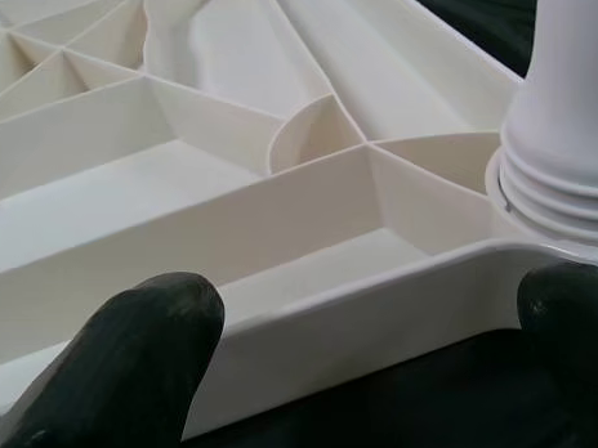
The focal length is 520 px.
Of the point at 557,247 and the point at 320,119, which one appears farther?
the point at 320,119

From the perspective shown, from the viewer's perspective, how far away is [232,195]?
0.150 metres

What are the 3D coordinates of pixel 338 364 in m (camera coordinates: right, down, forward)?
(0.010, 0.035, 0.129)

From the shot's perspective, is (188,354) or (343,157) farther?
(343,157)

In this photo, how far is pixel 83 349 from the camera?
0.067 m

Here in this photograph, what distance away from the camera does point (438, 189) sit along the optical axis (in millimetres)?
136

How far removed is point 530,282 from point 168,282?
0.063 m

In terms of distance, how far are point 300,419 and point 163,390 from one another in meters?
0.067

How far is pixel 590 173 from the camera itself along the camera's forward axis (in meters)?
0.096

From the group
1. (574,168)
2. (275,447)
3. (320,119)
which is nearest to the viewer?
(574,168)

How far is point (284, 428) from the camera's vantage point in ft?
0.431

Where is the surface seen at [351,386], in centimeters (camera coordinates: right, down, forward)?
(1.4, 4.3, 13.5)

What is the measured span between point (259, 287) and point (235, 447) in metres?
0.048

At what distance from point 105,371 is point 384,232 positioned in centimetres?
11.5

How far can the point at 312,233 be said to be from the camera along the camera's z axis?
163mm

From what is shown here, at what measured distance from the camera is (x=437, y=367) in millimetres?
131

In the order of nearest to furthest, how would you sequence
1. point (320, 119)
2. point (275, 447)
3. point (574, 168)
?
point (574, 168), point (275, 447), point (320, 119)

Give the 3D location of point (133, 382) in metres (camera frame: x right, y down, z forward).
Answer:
(-0.021, 0.020, 0.066)

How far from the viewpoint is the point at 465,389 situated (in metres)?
0.125

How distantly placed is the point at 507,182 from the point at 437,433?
61 mm

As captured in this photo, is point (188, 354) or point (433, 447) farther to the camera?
point (433, 447)

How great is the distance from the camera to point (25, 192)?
23.3 cm

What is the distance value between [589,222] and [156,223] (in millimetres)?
111
